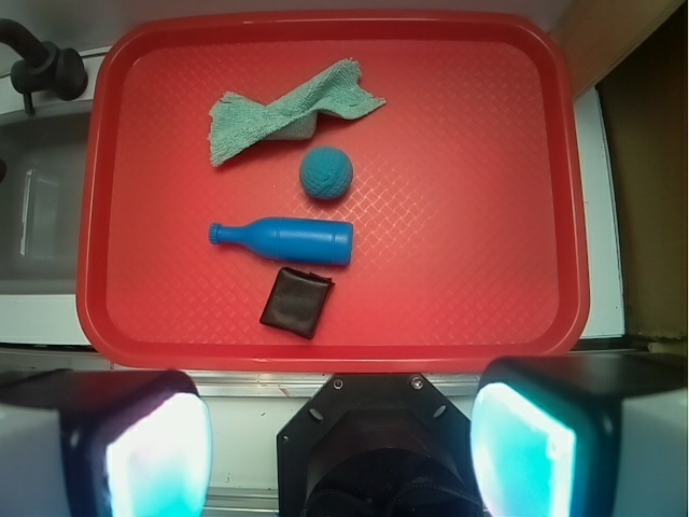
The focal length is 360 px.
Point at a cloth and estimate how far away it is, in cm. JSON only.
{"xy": [283, 119], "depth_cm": 27.6}
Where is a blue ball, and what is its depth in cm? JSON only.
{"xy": [324, 173], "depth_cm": 25.9}
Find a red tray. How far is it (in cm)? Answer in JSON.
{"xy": [559, 163], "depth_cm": 28.4}
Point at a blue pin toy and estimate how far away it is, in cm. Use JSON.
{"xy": [285, 239], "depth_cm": 26.6}
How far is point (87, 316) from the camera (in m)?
0.28
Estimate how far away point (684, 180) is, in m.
0.22
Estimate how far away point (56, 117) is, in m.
0.33
